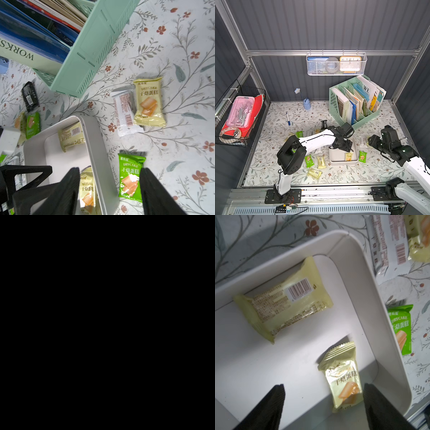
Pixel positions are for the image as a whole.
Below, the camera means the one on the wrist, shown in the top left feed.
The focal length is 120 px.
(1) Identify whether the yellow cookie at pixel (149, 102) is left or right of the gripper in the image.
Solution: right
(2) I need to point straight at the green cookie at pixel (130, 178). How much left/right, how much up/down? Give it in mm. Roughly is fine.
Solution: 34 to the right; 121 down
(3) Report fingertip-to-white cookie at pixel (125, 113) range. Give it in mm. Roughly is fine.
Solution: 149
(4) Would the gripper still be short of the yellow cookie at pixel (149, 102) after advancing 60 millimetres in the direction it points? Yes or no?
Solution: yes
